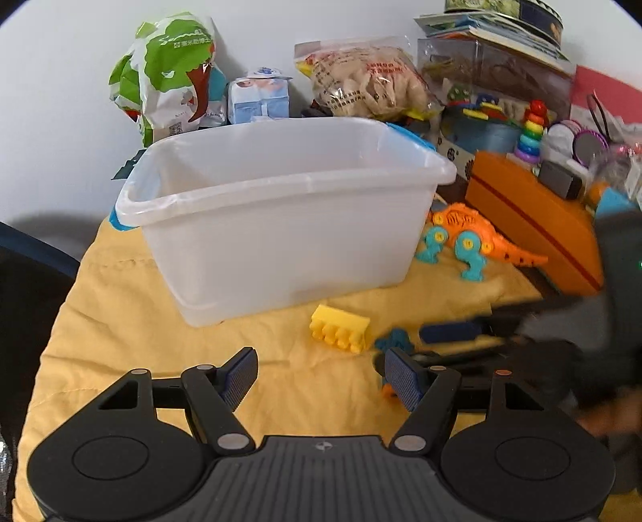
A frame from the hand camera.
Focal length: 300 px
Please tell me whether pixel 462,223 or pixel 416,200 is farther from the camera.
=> Pixel 462,223.
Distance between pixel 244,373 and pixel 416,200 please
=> 19.3 cm
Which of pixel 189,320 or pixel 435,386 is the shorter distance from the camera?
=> Pixel 435,386 is closer to the camera.
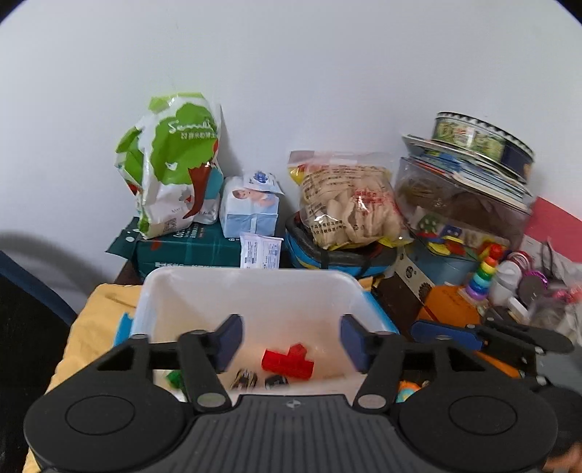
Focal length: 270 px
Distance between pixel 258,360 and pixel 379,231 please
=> 34.4 cm
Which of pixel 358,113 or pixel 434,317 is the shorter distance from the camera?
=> Pixel 434,317 is closer to the camera.
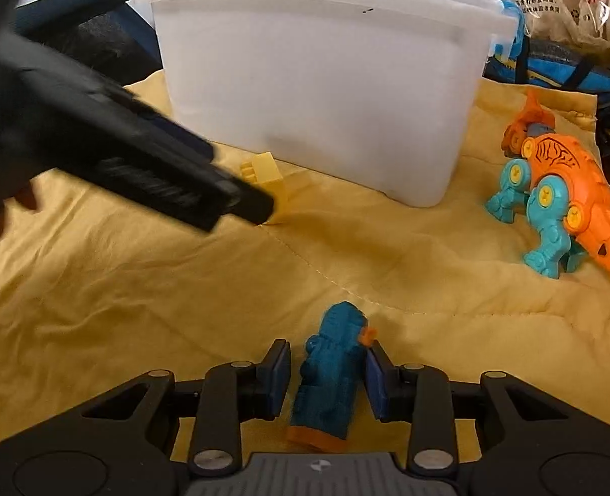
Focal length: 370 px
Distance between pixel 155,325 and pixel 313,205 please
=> 12.0 cm
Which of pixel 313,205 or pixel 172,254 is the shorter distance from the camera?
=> Pixel 172,254 is closer to the camera.
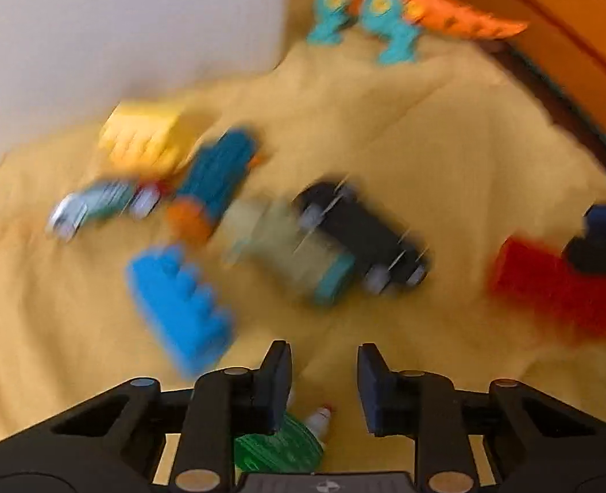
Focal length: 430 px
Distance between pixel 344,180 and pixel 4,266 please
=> 17.3 cm
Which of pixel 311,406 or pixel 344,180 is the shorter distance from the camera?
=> Pixel 311,406 is closer to the camera.
